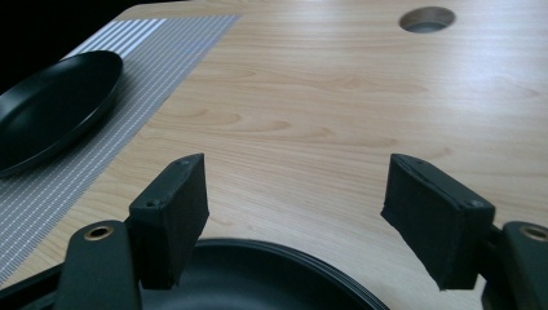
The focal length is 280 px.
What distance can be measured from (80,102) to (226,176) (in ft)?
0.86

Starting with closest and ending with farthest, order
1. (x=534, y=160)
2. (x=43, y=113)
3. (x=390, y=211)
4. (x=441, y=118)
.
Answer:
(x=390, y=211) → (x=534, y=160) → (x=441, y=118) → (x=43, y=113)

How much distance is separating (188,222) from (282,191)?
121mm

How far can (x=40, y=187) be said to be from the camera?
27.2 cm

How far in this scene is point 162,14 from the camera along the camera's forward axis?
1.573 ft

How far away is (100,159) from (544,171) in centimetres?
34.6

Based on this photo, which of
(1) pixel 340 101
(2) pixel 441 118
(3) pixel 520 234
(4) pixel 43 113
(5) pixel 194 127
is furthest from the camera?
(4) pixel 43 113

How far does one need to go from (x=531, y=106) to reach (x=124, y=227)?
0.805ft

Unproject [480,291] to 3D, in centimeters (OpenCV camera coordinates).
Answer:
(9.4, 6.2, 12.6)

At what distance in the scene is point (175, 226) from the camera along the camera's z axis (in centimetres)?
7.2

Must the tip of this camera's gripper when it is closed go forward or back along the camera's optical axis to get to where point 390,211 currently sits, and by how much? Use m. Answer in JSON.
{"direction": "back", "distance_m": 0.018}

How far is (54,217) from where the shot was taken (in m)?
0.24

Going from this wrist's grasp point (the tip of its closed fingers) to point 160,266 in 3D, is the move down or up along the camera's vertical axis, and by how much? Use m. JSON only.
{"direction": "down", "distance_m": 0.021}

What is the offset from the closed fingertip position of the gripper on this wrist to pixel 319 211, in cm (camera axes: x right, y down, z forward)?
(2.1, 3.0, 6.9)

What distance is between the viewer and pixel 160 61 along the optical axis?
372 millimetres

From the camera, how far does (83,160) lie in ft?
0.92

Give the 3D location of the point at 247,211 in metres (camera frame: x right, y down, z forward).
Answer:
(-0.018, 0.039, 0.195)

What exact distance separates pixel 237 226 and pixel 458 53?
229mm

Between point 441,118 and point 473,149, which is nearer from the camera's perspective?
point 473,149

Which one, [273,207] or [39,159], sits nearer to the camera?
[273,207]

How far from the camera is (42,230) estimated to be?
0.777 ft

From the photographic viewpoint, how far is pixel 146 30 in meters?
0.45

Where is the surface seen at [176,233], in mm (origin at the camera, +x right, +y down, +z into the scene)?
(-25, 20, 73)

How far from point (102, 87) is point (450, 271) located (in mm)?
401

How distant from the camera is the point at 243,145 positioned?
9.27 inches

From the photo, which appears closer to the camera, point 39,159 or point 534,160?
point 534,160

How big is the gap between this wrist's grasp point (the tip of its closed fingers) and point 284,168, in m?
0.10
